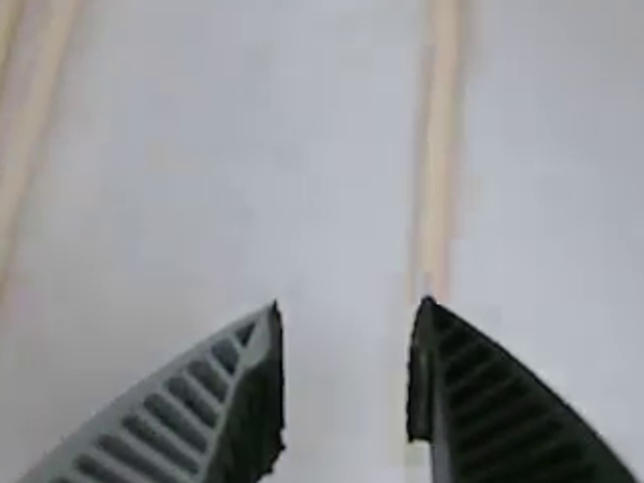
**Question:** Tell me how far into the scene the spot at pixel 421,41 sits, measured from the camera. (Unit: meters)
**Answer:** 0.174 meters.

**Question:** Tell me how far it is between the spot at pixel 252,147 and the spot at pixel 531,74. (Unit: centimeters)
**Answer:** 5.7 centimeters.

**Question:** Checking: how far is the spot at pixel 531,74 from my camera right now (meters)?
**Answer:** 0.171 meters.

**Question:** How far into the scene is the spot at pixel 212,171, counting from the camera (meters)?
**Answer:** 0.188 meters.

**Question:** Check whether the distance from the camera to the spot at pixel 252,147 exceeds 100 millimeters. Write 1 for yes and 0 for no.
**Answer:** 1

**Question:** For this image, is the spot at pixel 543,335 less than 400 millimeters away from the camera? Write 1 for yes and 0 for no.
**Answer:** 1

